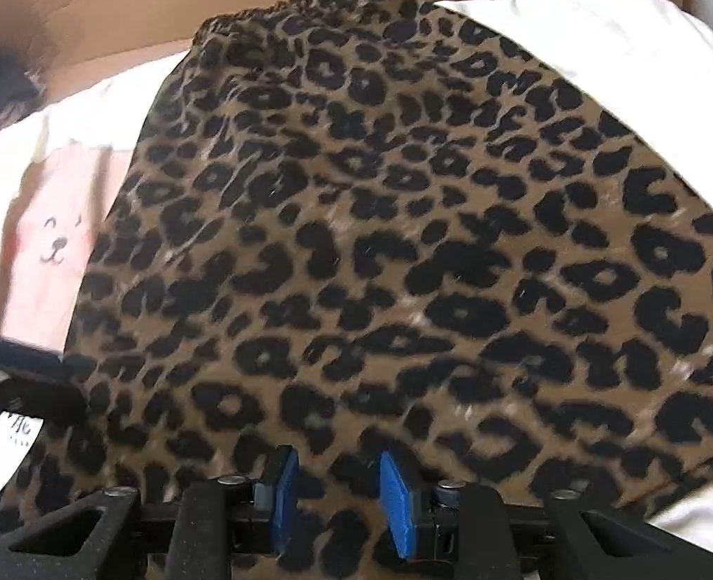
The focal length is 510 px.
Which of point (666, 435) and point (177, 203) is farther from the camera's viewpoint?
point (177, 203)

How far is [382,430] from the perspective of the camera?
0.581 feet

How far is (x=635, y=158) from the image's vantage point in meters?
0.207

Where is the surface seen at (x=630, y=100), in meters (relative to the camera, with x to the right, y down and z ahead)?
(0.146, -0.104, 0.233)

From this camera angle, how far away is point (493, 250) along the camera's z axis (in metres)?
0.208

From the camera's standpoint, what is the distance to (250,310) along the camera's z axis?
215mm

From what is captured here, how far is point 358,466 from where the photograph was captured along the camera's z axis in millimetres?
173

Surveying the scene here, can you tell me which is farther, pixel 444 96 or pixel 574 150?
pixel 444 96

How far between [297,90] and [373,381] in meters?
0.193

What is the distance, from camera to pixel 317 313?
206 millimetres

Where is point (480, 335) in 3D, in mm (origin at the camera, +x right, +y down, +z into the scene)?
(47, 17, 189)

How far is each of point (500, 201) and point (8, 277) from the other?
13.06 inches

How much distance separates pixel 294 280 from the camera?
8.60 inches

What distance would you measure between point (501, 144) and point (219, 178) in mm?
148

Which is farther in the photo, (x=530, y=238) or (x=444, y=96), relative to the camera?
(x=444, y=96)

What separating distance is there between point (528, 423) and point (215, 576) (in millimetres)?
133

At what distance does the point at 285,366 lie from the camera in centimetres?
19.6

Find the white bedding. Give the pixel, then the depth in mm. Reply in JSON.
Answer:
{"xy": [599, 43], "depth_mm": 259}
